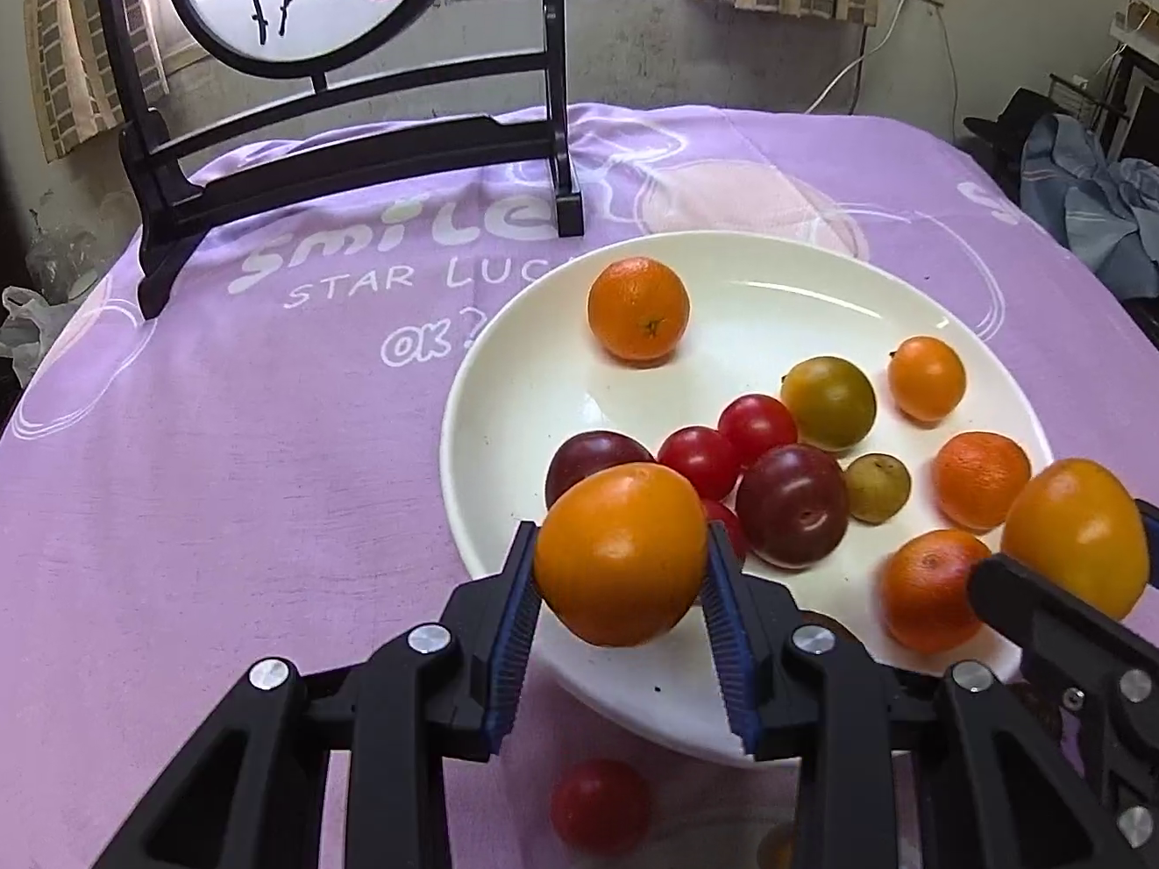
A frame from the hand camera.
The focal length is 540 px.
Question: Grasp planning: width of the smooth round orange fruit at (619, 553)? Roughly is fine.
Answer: ~0.03 meters

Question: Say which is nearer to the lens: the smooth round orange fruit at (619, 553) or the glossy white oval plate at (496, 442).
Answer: The smooth round orange fruit

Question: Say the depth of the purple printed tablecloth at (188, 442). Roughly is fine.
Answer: ~0.21 meters

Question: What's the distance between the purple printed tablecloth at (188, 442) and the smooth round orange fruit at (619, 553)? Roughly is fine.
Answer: ~0.25 meters

